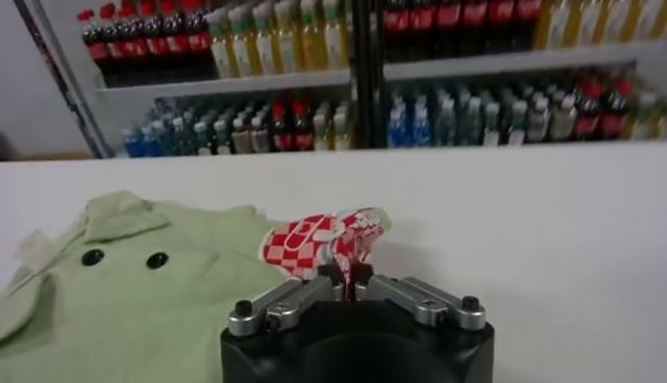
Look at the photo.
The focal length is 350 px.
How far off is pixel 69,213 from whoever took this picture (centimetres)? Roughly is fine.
36 cm
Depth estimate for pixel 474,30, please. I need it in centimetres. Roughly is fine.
98 cm
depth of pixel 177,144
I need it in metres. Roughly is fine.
1.26 m
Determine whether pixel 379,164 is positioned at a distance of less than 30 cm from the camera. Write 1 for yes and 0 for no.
0
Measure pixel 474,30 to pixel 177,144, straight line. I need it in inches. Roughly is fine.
42 in
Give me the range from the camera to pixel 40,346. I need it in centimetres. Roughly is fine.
24 cm
